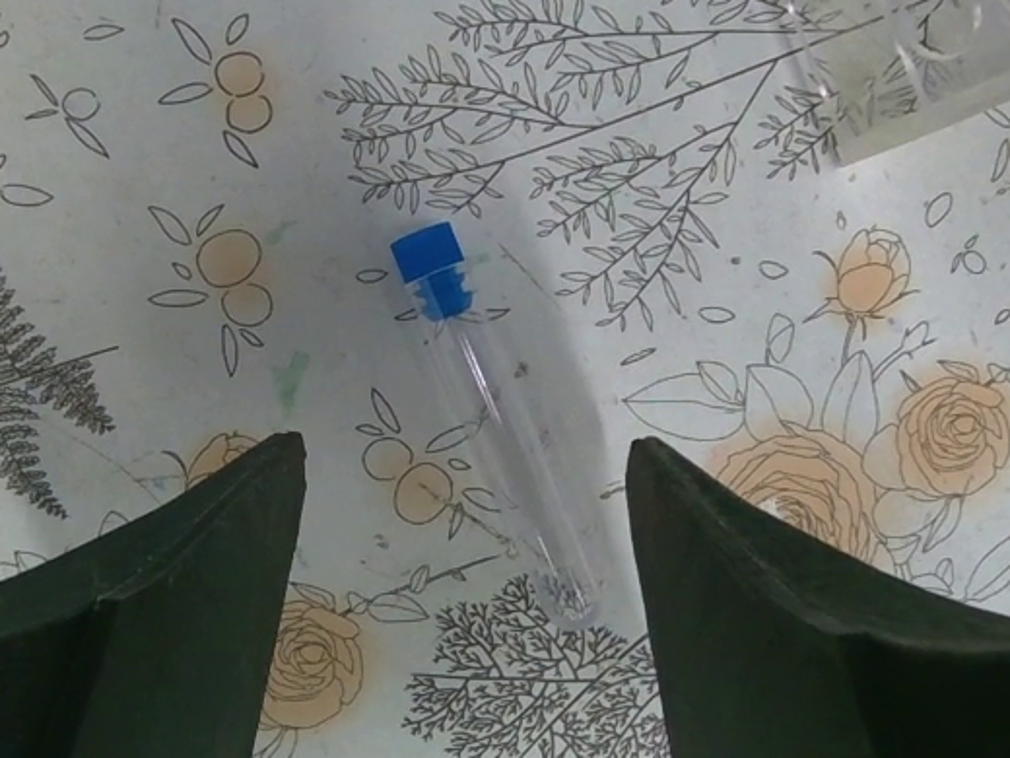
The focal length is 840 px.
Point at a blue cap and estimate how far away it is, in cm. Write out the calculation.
Pixel: (426, 251)
Opposite edges: (420, 231), (448, 316)
Size in the image = sqrt((448 - 420)**2 + (316 - 231)**2) = 89 px
Physical size ~ 1.7 cm
Depth = focal length * physical size / size in the image = 840 * 1.7 / 89 = 16.0 cm
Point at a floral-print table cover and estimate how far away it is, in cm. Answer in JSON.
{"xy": [72, 107], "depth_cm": 16.3}
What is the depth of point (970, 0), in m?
0.179
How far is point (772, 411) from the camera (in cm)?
17.6
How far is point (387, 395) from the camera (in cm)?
16.9
